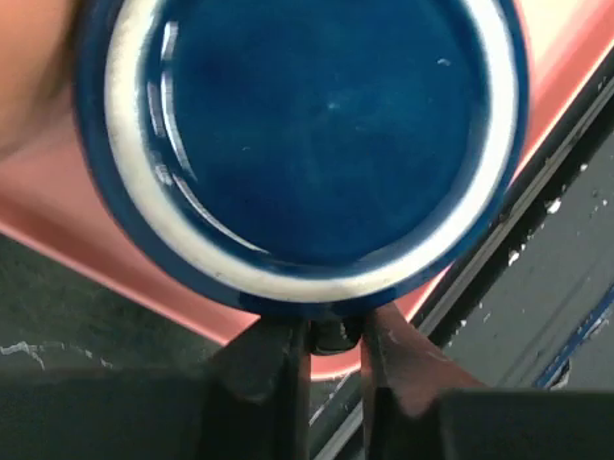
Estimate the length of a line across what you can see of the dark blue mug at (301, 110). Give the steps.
Actual size ~ 7.8 cm
Endpoints: (77, 110), (526, 110)
Size in the image = 526 - 77 = 449 px
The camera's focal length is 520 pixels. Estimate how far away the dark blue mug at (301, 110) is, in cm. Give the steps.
Distance = focal length * actual size / size in the image = 520 * 7.8 / 449 = 9.0 cm
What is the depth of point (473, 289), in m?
0.222
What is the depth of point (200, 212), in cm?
9.0
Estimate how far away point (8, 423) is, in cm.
3.2
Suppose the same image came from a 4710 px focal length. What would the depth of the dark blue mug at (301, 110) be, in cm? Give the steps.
Distance = focal length * actual size / size in the image = 4710 * 7.8 / 449 = 81.8 cm
